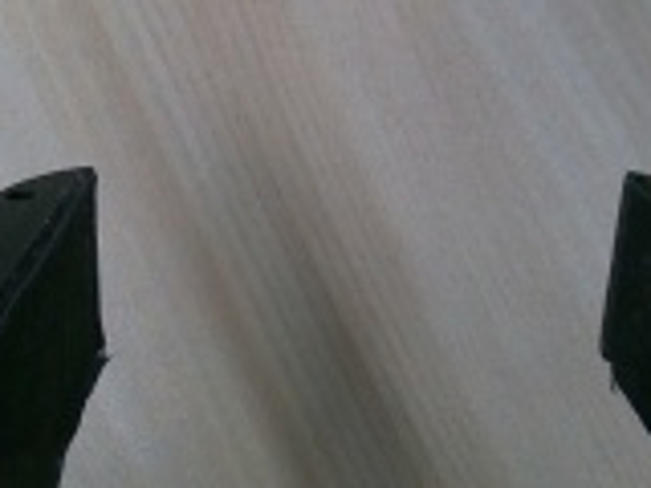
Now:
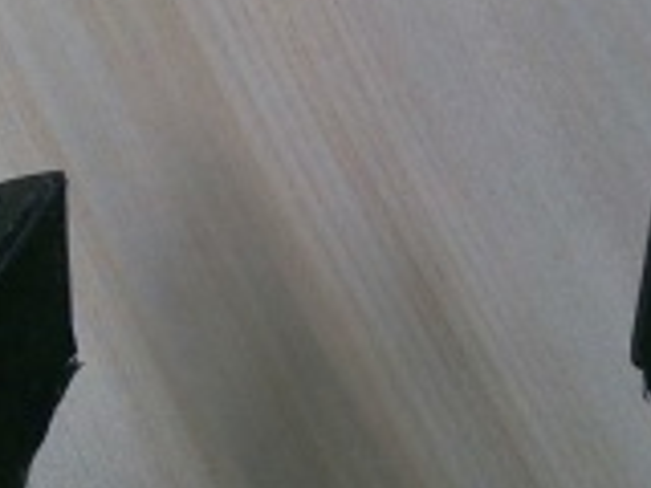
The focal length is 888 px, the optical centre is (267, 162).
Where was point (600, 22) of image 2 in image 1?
[534, 96]
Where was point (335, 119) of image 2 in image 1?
[273, 185]
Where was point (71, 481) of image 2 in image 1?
out of view
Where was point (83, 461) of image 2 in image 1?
out of view
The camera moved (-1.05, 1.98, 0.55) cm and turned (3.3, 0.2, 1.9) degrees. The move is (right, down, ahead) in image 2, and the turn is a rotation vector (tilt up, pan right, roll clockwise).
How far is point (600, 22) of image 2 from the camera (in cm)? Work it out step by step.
Same point in image 1: (534, 96)
Lens distortion: small
With the camera's turn undone = (534, 96) rotated by (-3.3, -0.2, -1.9) degrees = (528, 139)
Shift in y = 139 - 22 = 117 px
Pixels from centre = 139 - 162 = -23 px
Depth = (focal length · move down - pixels from centre · move ahead) / shift = (888 · 1.98 - (-23) · 0.55) / 117 = (1758.24 - (-12.65)) / 117 = 1770.89 / 117 = 15.1 cm
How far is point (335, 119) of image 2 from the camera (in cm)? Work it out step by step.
Same point in image 1: (273, 185)
Lens distortion: small
With the camera's turn undone = (273, 185) rotated by (-3.3, -0.2, -1.9) degrees = (272, 236)
Shift in y = 236 - 119 = 117 px
Pixels from centre = 236 - 162 = 74 px
Depth = (focal length · move down - pixels from centre · move ahead) / shift = (888 · 1.98 - 74 · 0.55) / 117 = (1758.24 - 40.7) / 117 = 1717.54 / 117 = 14.7 cm
